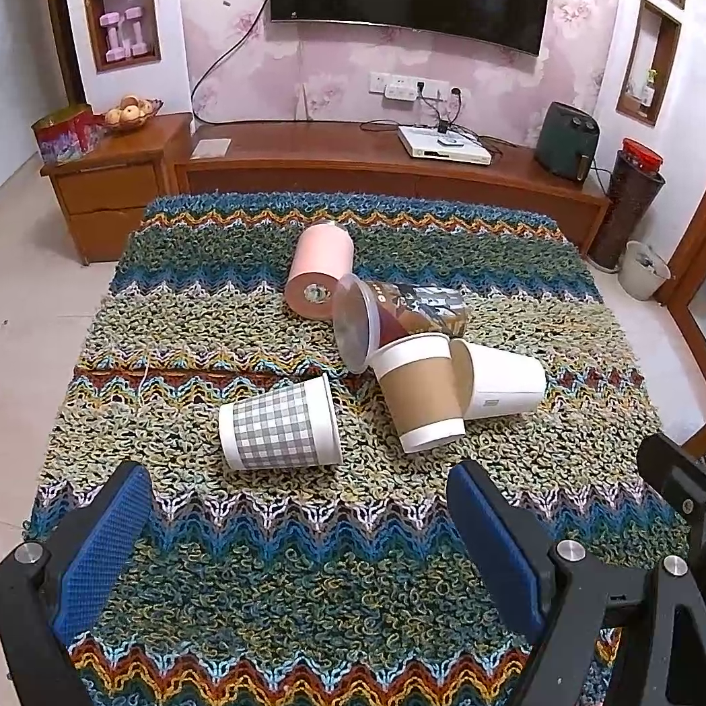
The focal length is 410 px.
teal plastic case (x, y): teal plastic case not visible
pixel of the pink cup: column 318, row 267
depth of the shaggy zigzag rug near column 293, row 577: 27.4 cm
can see the brown-sleeved cup: true
